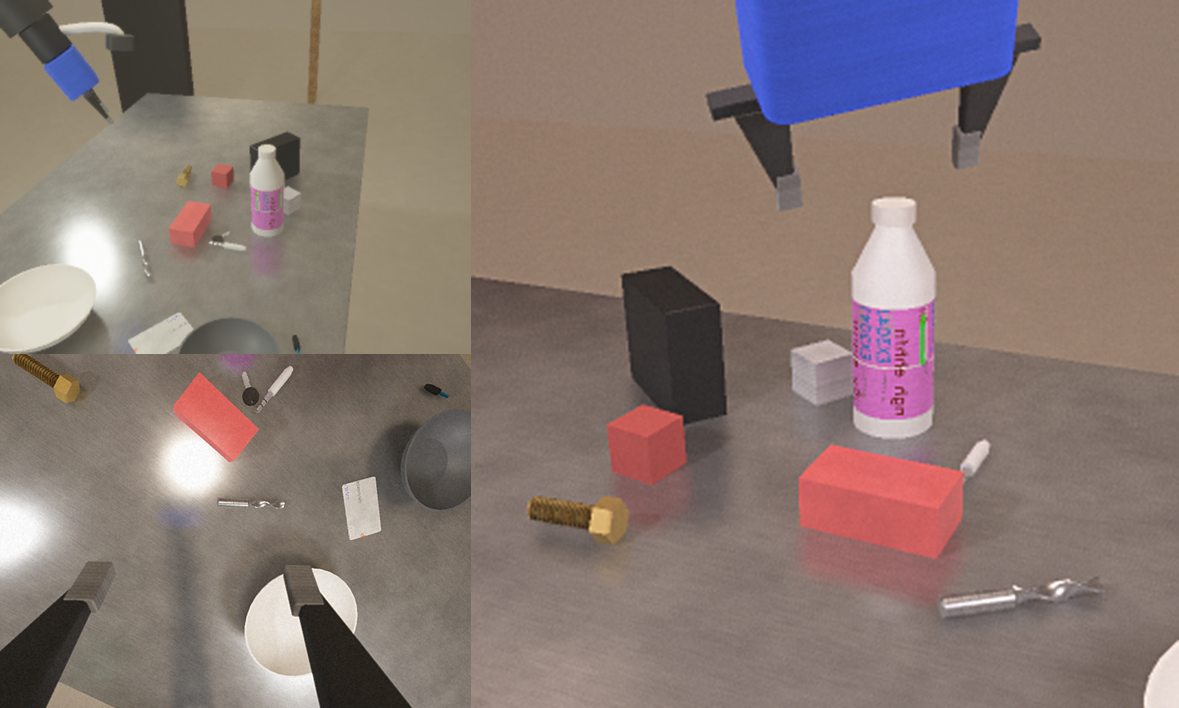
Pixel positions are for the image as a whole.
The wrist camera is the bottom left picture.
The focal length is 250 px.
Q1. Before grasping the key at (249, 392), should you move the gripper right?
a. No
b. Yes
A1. b

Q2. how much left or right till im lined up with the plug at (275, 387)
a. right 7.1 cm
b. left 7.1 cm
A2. a

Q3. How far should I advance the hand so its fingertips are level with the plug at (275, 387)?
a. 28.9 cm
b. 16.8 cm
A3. a

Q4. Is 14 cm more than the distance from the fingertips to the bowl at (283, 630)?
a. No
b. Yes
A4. a

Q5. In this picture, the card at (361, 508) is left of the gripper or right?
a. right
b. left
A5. a

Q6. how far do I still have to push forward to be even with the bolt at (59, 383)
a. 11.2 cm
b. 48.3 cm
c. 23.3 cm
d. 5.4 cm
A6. c

